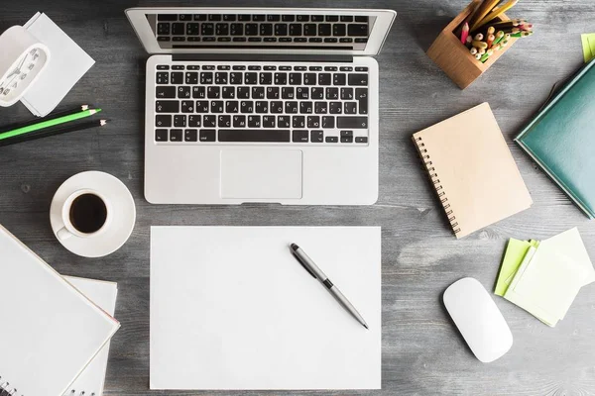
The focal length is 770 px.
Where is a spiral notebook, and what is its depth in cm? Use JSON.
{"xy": [472, 170], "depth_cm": 100.5}
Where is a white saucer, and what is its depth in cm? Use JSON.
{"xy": [118, 210], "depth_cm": 98.8}
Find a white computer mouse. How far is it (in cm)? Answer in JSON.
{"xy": [478, 319], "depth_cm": 99.8}
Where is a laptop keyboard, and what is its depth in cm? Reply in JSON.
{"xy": [262, 104], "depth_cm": 99.3}
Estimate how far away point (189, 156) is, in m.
0.992
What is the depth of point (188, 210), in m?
1.009
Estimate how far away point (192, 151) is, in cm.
99.2
